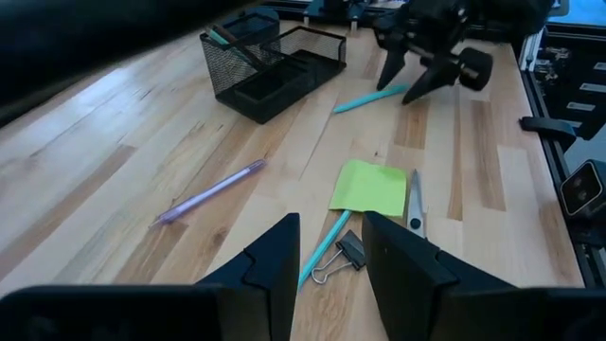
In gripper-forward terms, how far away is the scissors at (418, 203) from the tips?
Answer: 20.1 centimetres
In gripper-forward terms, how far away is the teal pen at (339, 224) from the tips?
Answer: 17.7 centimetres
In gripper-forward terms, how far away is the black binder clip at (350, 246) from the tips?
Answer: 14.9 centimetres
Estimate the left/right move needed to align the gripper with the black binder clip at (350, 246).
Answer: Right: 3.2 centimetres
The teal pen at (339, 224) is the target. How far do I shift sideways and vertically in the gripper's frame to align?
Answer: Right: 2.3 centimetres; down: 9.8 centimetres
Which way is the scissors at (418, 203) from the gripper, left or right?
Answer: Right
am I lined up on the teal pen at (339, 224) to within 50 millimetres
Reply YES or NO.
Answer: NO
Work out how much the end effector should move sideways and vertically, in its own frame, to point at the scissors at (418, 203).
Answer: Right: 11.0 centimetres; down: 8.6 centimetres
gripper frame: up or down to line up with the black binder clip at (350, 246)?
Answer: Down
